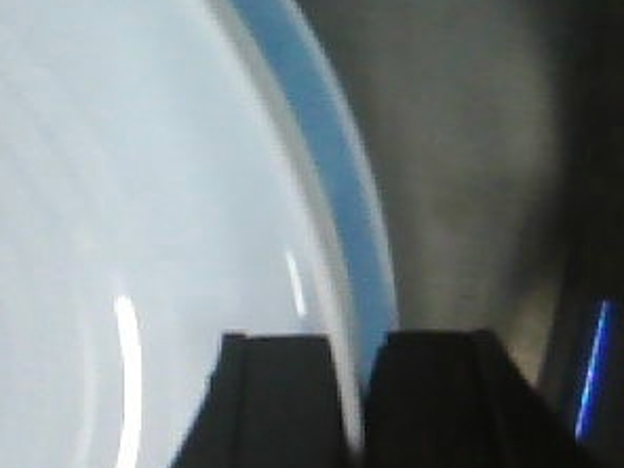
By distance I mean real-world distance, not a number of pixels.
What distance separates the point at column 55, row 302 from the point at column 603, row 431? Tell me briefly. About 8.4 cm apart.
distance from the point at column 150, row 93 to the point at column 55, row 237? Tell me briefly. The distance is about 2.9 cm.
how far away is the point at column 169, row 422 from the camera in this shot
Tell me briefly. 15.6 cm from the camera.
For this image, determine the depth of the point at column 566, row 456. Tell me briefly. Roughly 8.9 cm from the viewpoint.
